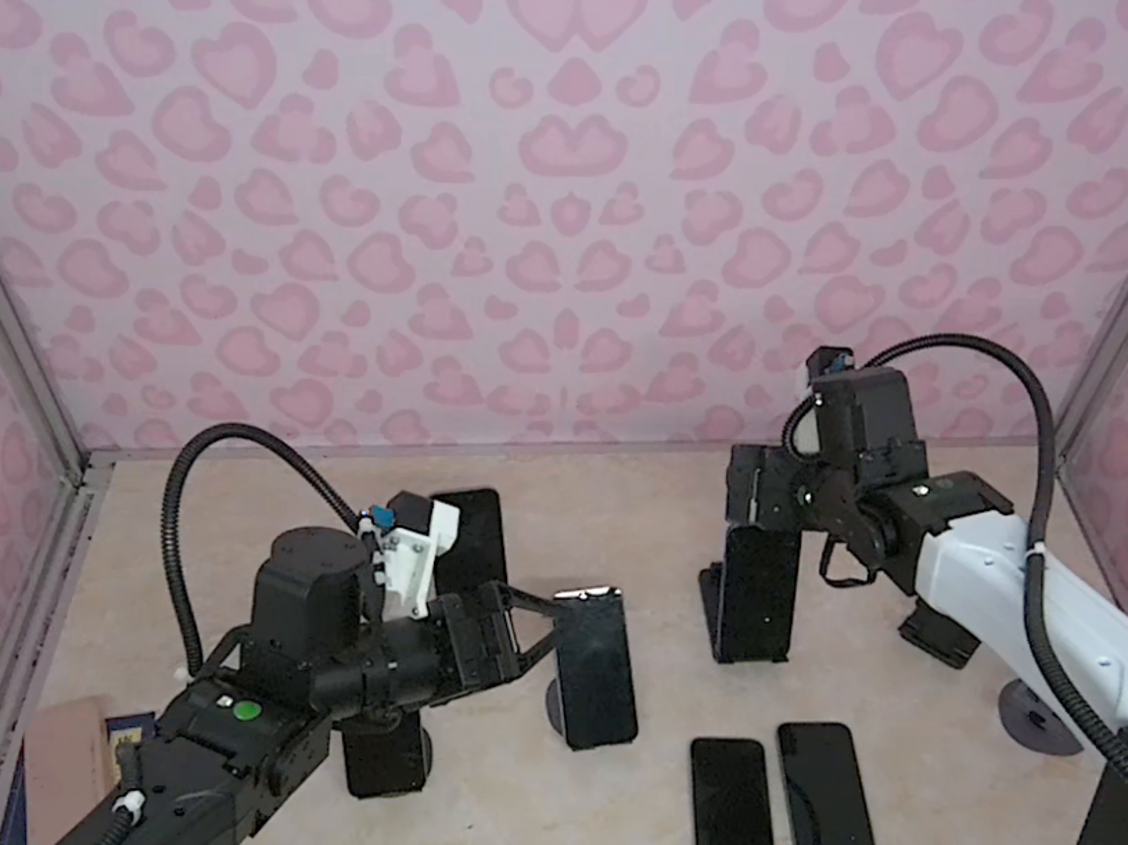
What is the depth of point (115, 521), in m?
1.174
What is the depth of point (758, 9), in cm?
89.4
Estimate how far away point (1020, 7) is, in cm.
89.5
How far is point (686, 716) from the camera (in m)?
1.008
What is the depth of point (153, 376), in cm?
117.1
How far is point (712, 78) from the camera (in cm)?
93.6
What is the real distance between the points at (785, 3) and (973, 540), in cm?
53.4
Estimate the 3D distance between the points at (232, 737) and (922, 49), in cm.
82.7
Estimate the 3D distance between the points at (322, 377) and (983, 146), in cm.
71.6
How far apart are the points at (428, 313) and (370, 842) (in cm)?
55.4
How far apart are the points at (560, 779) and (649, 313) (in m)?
0.504
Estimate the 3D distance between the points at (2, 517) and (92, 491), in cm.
11.9
